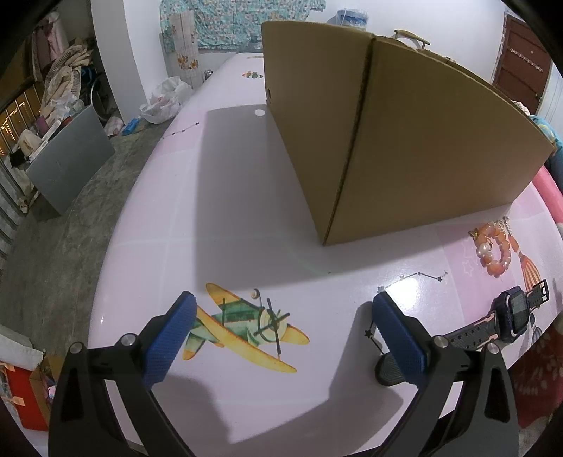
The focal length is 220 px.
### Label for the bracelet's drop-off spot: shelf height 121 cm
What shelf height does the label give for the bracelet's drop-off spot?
The label gives a shelf height of 121 cm.

### Can you see whether the pink printed table located at (x=246, y=211) or point (x=319, y=265) is farther from the camera? Answer in a sentence.
I'd go with the pink printed table located at (x=246, y=211).

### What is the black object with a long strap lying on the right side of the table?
A wristwatch

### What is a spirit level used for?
A spirit level is used to check whether a surface is perfectly horizontal or vertical.

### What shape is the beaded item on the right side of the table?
A ring or loop

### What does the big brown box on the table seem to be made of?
Cardboard

